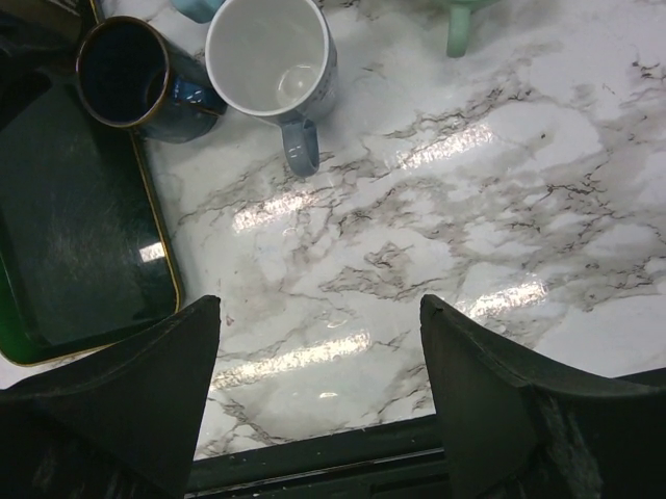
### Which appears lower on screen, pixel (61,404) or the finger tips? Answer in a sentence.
In the photo, pixel (61,404) appears lower than the finger tips.

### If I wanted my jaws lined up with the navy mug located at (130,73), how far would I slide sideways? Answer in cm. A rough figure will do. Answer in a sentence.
With respect to the gripper tips, the lateral displacement of the navy mug located at (130,73) is 13 centimeters left.

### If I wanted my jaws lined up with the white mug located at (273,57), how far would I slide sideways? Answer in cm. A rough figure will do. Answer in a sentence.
With respect to the gripper tips, the lateral displacement of the white mug located at (273,57) is 4 centimeters left.

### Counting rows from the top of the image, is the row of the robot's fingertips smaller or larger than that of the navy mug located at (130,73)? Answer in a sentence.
The row number is larger for the robot's fingertips.

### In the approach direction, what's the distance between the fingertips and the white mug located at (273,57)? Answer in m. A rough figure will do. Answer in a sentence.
Along the gripper's pointing direction, the white mug located at (273,57) lies ahead of the fingertips by 0.21 meters.

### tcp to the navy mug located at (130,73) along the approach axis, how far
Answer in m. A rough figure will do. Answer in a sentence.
For the fingertips to be even with the navy mug located at (130,73), the arm must advance 0.19 meters.

